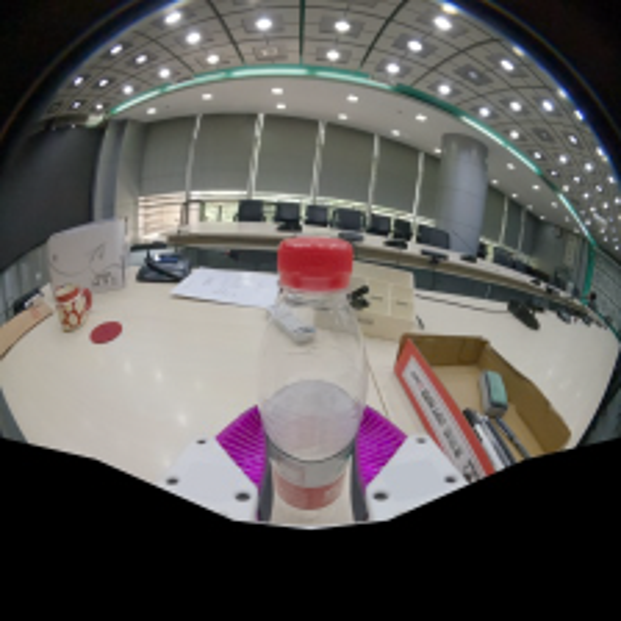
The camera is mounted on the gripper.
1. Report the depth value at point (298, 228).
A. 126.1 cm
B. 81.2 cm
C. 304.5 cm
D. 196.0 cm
D
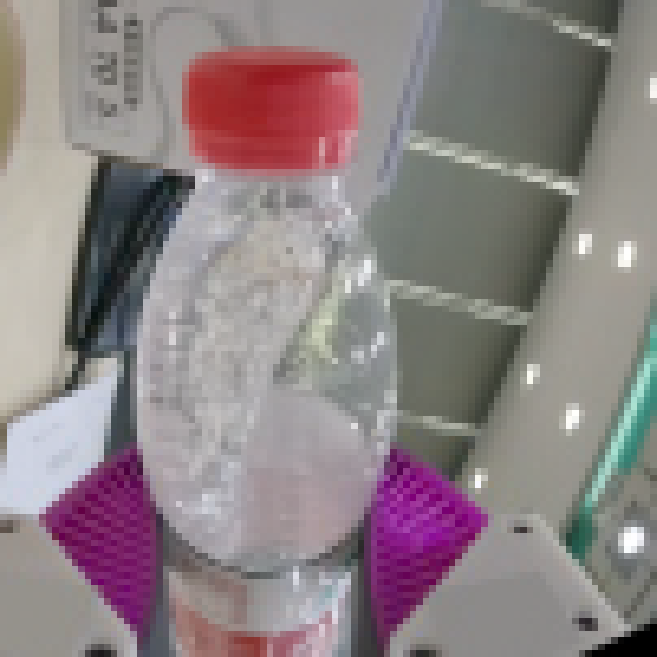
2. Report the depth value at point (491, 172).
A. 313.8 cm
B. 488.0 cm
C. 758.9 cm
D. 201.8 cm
B
